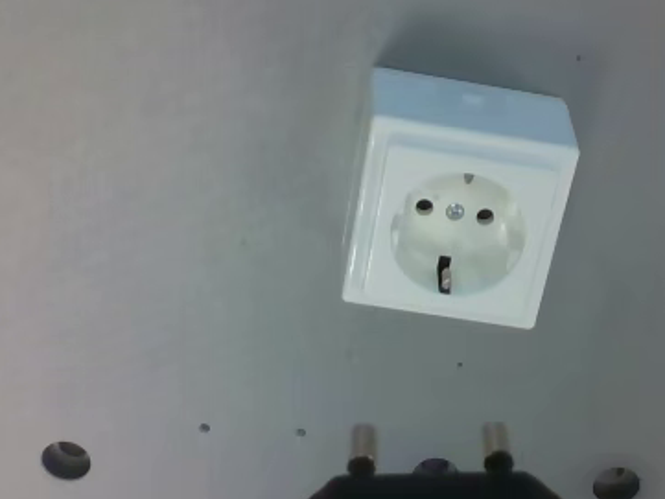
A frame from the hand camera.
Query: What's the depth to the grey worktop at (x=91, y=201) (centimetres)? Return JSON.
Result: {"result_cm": 37.5}
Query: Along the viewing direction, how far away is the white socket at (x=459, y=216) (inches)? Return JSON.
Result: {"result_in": 13.4}
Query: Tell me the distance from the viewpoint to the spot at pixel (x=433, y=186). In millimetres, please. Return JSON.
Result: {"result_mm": 333}
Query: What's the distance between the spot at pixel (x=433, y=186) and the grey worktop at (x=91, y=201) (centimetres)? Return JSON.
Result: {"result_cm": 11.8}
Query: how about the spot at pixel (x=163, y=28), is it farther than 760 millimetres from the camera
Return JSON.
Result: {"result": false}
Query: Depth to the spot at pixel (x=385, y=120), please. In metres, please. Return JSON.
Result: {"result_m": 0.315}
